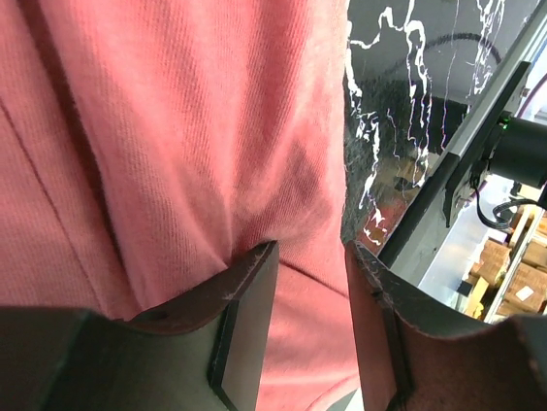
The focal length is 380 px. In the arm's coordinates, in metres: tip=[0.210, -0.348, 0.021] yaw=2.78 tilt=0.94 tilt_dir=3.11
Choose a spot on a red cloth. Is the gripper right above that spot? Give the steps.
Red cloth: pixel (171, 94)
Where the gripper would land: (300, 246)
Gap right in the picture ≈ -0.040 m
Gap up in the picture ≈ 0.071 m
Picture right, in the arm's axes = (cos(yaw), sin(yaw)) = (cos(2.78), sin(2.78)) = (-0.935, 0.354)
Picture up, in the arm's axes = (-sin(yaw), cos(yaw)) = (-0.354, -0.935)
Move = gap right · picture right + gap up · picture up = -0.040 · (-0.935, 0.354) + 0.071 · (-0.354, -0.935) = (0.012, -0.081) m
New position = tip + move = (0.210, -0.348) + (0.012, -0.081) = (0.222, -0.429) m
Distance to move = √(0.012² + (-0.081)²) = 0.082 m
Lined up (within 0.02 m)? 0.082 ≥ 0.02, so no
